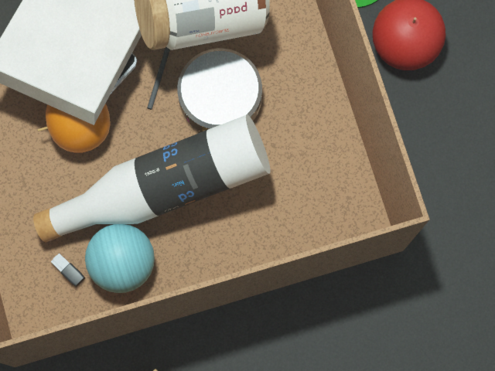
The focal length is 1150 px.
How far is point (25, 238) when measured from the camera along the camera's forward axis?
3.771ft

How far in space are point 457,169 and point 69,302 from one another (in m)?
0.41

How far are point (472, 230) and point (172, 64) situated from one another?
35.0 centimetres

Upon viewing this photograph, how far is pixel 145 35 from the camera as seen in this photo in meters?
1.09

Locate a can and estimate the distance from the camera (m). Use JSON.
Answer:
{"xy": [219, 88], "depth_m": 1.146}

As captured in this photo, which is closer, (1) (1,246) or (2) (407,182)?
(2) (407,182)

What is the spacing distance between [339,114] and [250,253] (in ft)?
0.56

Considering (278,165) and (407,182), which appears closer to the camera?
(407,182)

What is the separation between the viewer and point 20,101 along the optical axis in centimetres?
118.0

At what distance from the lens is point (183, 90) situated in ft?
3.76

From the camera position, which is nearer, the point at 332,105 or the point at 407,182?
the point at 407,182

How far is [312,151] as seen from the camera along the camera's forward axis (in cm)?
116.9

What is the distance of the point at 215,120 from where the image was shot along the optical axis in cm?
113.9

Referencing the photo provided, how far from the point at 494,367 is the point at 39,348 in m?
0.44

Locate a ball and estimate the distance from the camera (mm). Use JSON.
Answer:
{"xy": [119, 258], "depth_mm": 1079}

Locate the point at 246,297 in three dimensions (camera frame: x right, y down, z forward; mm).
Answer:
(-1, 110, 1133)

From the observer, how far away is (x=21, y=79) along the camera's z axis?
1.07 m

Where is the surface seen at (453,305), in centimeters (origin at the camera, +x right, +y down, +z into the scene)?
(20.4, 11.9, 113.9)

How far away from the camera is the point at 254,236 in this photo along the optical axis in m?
1.15
